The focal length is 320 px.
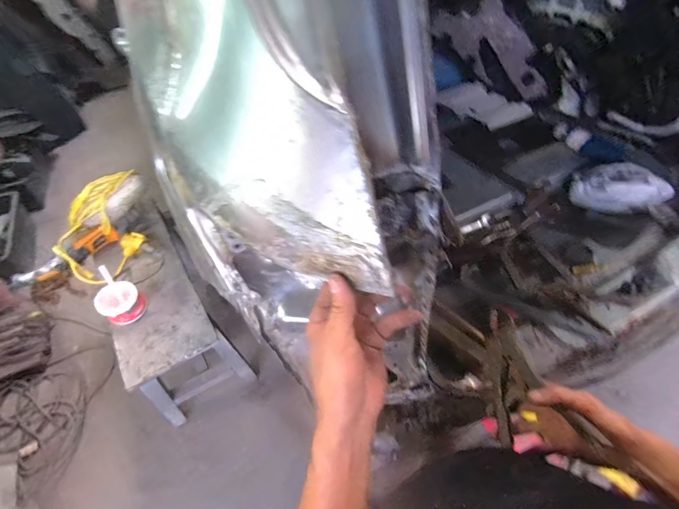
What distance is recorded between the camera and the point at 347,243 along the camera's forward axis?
263mm

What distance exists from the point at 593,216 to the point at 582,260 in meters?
0.292

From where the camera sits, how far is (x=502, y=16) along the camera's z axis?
3.912 ft

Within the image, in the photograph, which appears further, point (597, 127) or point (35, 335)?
point (35, 335)

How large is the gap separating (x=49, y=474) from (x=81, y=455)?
0.415ft

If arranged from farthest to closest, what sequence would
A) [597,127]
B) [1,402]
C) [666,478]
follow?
[1,402] > [597,127] > [666,478]

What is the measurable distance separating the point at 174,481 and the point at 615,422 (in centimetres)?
139.4

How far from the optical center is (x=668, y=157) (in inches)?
40.10

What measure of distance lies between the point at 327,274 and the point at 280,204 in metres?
0.075

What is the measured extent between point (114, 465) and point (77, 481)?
13.3 centimetres

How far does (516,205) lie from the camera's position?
103.9 cm

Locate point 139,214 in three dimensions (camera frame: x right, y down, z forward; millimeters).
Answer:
(-728, -146, 1146)

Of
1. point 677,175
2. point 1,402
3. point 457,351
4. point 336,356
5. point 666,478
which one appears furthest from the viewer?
point 1,402

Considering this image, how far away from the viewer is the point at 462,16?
1.271 metres

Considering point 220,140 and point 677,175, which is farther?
point 677,175

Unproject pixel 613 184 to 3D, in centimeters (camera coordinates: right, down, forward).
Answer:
(82.9, -21.0, 95.2)

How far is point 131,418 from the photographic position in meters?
1.289

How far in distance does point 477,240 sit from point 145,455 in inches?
56.70

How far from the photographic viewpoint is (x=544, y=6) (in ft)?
4.283

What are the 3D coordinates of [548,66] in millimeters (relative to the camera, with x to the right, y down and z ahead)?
(791, -712, 1191)

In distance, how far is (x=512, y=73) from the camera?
1251 mm

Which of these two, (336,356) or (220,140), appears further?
(220,140)

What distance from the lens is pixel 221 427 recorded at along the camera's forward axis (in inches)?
51.31
